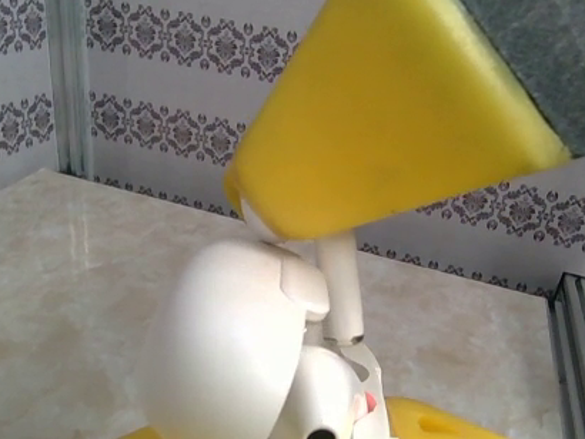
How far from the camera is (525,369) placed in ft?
1.75

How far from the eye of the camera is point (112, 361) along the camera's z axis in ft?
1.60

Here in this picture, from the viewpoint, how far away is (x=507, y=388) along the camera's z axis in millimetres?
508

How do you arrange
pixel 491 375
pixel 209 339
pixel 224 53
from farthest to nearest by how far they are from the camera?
pixel 224 53 > pixel 491 375 > pixel 209 339

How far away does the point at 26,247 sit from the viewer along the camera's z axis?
634 mm

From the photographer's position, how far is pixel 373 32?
0.210ft

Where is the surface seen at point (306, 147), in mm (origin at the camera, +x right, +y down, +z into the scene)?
(2, -9, 72)

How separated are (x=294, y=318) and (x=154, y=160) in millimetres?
818

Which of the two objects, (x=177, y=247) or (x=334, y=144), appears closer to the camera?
(x=334, y=144)

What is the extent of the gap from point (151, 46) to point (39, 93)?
6.90 inches

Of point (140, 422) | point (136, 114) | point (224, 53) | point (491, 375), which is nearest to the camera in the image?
point (140, 422)

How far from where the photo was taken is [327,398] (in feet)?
0.20

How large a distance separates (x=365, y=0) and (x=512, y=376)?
1.744ft

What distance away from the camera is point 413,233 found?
2.490 ft

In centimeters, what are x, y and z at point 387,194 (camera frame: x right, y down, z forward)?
(1.2, -0.3, 7.1)

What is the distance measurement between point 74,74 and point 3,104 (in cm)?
11.3

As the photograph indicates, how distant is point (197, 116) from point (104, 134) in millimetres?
164

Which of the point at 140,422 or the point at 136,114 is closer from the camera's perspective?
the point at 140,422

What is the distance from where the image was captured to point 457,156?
0.217 feet

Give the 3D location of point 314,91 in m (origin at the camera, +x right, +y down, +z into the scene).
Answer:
(0.003, -0.016, 0.069)

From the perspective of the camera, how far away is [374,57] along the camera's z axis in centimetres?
6.5

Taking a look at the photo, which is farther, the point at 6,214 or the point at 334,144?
the point at 6,214
